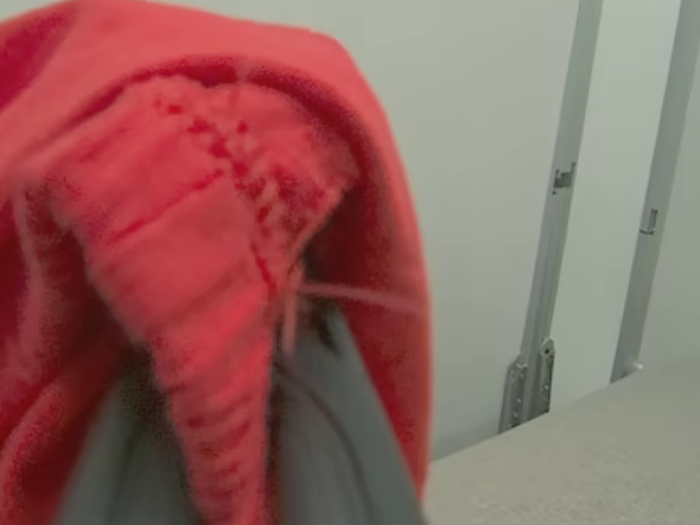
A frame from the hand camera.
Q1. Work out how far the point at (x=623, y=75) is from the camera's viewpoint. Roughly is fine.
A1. 1.08 m

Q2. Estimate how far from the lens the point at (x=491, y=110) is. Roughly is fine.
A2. 1.01 m

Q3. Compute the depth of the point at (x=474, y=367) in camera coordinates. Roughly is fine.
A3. 1.17 m

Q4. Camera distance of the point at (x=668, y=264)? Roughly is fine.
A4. 1.10 m

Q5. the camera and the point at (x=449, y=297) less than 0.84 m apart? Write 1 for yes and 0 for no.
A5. 0

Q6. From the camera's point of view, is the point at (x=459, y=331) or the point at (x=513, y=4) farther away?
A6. the point at (x=459, y=331)

